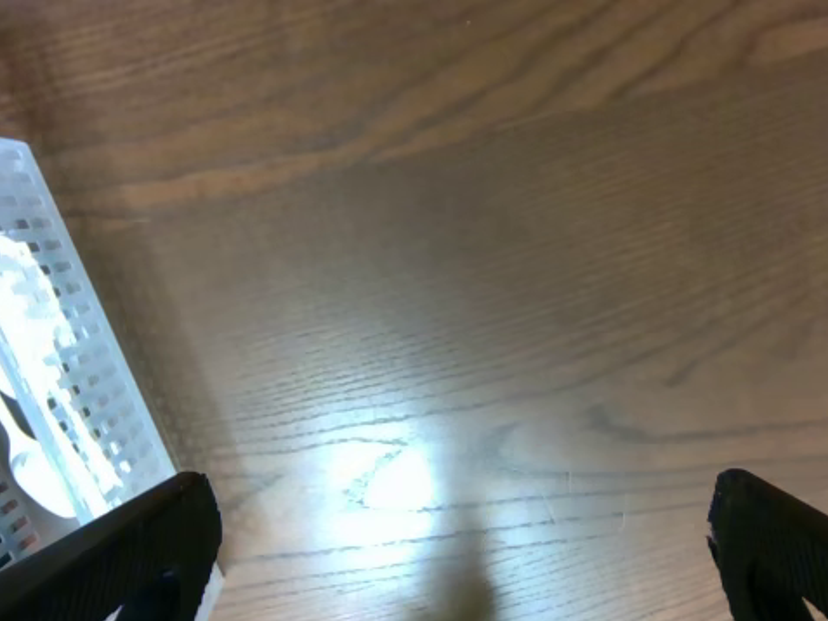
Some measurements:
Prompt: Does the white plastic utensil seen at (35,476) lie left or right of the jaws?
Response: For the white plastic utensil seen at (35,476), it's left.

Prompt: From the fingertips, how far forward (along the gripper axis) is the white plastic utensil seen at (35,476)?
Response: Something like 8.5 inches.

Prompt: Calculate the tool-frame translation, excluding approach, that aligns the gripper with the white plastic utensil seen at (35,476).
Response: To center the white plastic utensil seen at (35,476) on the tool axis, the gripper moves 11.0 inches left and 7.2 inches down.

